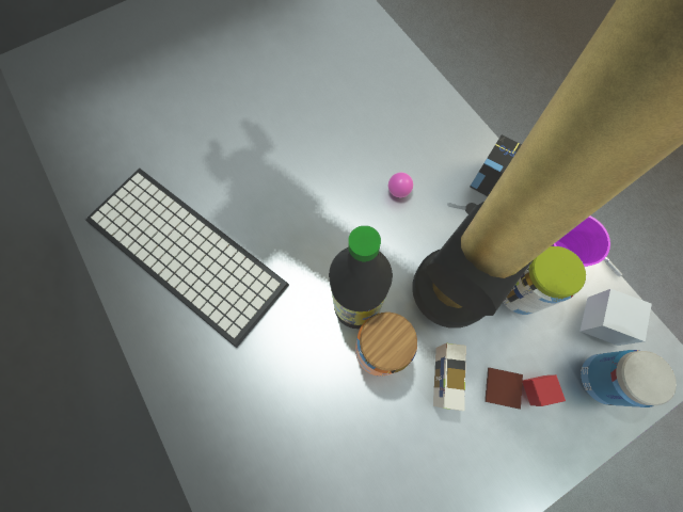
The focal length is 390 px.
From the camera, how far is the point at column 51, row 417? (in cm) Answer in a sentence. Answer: From the lens, the point at column 51, row 417 is about 41 cm away.
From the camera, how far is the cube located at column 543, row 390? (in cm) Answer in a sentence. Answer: From the lens, the cube located at column 543, row 390 is about 56 cm away.
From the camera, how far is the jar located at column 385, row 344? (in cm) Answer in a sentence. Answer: From the lens, the jar located at column 385, row 344 is about 48 cm away.
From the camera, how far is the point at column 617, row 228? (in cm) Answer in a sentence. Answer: From the lens, the point at column 617, row 228 is about 145 cm away.
